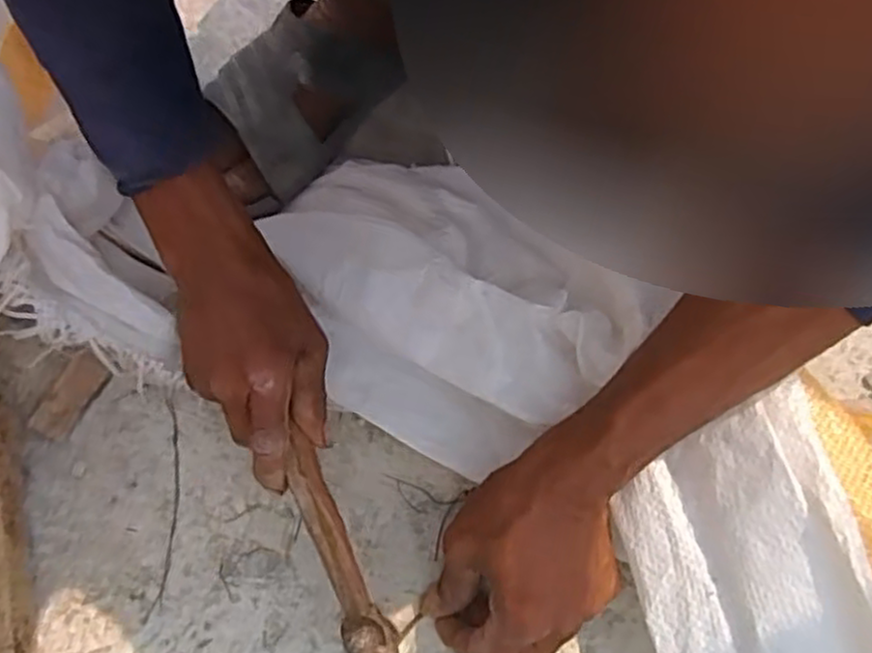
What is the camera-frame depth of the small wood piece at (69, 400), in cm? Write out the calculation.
Edges: (98, 358), (41, 435)
Physical size across the line of sight: about 6.4 cm
Size in pixels = sqrt((98 - 41)^2 + (435 - 358)^2) = 96 px
Focal length: about 740 px
Depth = focal length * physical size / size in pixels = 740 * 6.4 / 96 = 49.3 cm
